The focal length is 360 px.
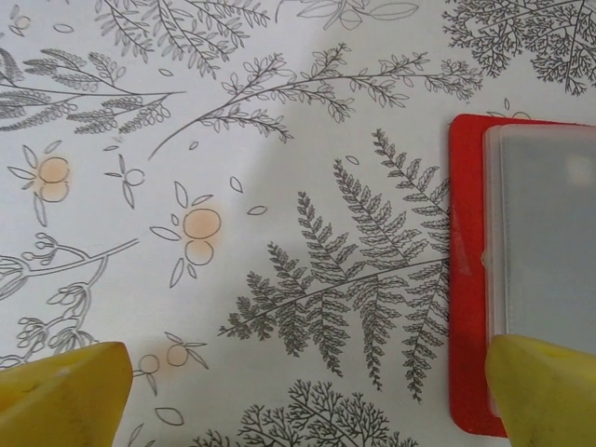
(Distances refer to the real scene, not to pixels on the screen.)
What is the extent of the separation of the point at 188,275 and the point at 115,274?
0.024m

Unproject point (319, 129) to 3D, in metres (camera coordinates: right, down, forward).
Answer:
(0.007, -0.035, 0.135)

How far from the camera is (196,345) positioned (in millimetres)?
116

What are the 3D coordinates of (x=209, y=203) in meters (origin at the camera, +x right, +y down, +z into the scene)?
(-0.032, -0.007, 0.127)

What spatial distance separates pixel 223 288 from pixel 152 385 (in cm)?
3.6

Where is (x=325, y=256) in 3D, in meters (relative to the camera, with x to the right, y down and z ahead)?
(0.008, 0.011, 0.124)

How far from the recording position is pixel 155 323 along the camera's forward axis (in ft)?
0.384

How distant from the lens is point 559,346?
82mm

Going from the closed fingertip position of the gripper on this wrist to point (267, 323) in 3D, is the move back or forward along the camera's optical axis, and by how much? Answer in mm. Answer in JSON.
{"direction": "forward", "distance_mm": 24}

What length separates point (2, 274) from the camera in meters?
0.120

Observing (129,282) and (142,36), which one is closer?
(129,282)

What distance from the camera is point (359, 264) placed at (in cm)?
12.3

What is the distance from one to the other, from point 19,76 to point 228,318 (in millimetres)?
124

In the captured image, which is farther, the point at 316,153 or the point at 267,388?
the point at 316,153

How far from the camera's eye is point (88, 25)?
14.5 centimetres

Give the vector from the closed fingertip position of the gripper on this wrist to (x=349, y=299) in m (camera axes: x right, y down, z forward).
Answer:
(0.014, -0.009, 0.026)

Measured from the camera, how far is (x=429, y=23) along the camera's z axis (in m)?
0.149

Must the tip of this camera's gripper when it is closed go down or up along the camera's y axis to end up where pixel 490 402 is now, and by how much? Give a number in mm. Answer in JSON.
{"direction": "down", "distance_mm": 21}

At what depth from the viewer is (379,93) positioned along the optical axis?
14.0 centimetres

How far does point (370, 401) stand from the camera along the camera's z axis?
11.2 centimetres

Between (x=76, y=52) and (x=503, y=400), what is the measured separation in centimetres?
18.5

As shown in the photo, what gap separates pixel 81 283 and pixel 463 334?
0.127 metres

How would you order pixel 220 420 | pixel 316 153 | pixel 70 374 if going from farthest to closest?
pixel 316 153, pixel 220 420, pixel 70 374

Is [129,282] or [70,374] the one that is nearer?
[70,374]

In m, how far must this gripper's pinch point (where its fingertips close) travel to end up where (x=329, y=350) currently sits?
0.024

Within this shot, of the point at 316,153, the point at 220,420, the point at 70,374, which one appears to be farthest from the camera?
the point at 316,153

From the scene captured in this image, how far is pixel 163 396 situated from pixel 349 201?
0.287ft
